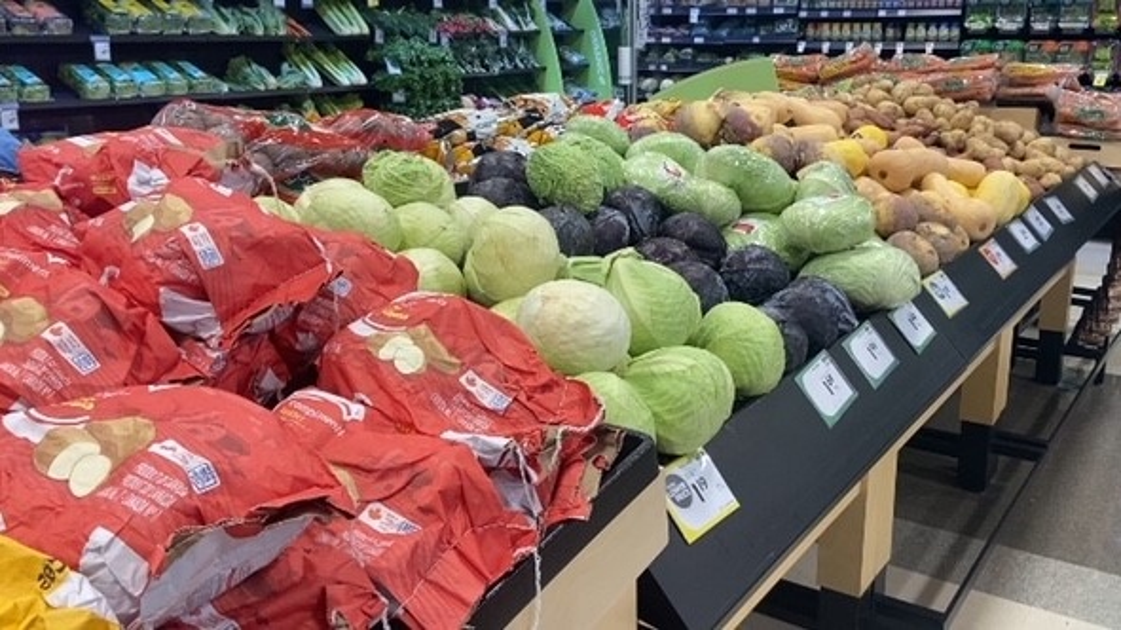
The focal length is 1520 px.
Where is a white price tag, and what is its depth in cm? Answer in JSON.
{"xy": [697, 496], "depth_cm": 218.8}
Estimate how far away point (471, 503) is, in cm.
167.2
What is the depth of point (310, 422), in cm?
173.5
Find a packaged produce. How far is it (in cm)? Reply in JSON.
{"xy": [471, 393], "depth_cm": 179.7}
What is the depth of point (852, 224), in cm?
282.2
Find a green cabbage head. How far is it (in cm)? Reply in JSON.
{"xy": [683, 395], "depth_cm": 218.4}
